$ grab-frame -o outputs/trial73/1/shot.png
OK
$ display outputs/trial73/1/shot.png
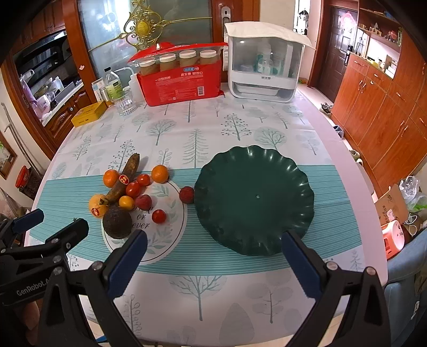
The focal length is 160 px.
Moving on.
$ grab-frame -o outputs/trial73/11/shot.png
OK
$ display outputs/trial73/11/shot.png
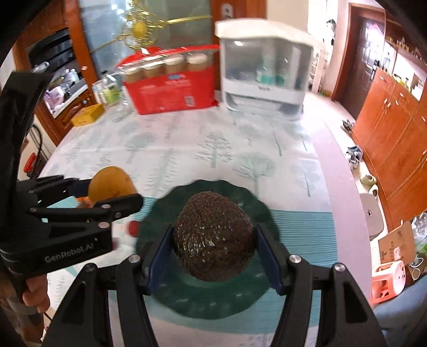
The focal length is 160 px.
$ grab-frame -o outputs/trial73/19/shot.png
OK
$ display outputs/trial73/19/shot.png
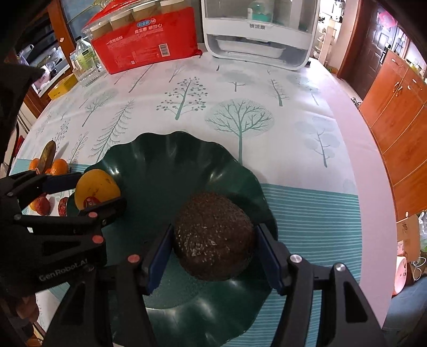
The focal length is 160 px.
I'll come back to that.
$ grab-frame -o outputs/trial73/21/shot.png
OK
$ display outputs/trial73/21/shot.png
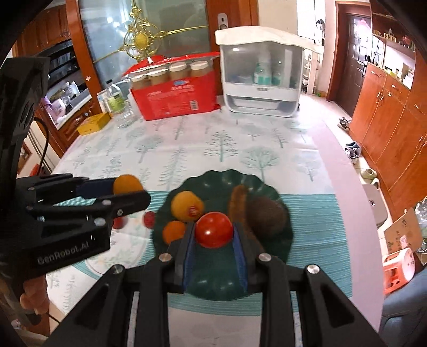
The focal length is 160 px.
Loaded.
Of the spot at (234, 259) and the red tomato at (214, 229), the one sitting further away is the spot at (234, 259).
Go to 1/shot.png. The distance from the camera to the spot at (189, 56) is 40.2cm.
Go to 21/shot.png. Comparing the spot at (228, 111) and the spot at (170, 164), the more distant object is the spot at (228, 111).
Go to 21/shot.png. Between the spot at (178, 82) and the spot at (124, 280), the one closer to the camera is the spot at (124, 280).
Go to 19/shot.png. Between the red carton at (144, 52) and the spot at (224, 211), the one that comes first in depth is the spot at (224, 211).
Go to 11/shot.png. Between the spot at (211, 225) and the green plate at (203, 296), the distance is 18.6cm.
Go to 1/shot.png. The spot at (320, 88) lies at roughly 223.8cm from the camera.
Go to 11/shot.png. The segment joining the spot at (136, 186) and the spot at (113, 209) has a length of 25.5cm.
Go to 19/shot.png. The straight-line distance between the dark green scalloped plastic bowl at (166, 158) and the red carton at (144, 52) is 36.3cm.
